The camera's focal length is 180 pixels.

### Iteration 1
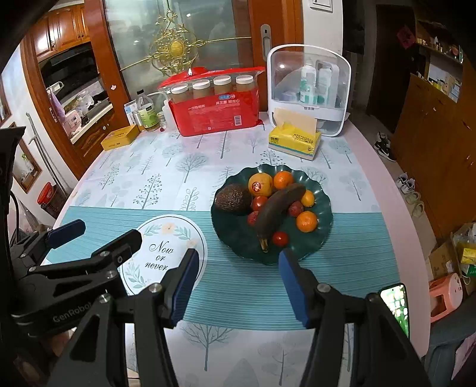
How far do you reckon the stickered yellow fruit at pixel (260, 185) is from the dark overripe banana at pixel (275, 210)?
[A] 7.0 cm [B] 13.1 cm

[A] 7.0 cm


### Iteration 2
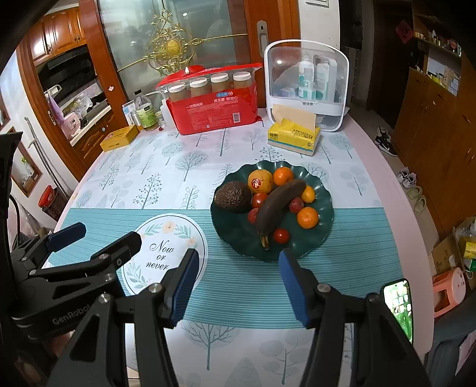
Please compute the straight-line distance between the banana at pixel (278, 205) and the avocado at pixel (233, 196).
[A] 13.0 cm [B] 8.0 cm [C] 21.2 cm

[B] 8.0 cm

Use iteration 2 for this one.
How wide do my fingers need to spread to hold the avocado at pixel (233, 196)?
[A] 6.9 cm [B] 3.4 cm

[A] 6.9 cm

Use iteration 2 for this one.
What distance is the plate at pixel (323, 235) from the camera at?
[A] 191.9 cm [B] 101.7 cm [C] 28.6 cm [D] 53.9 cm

[C] 28.6 cm

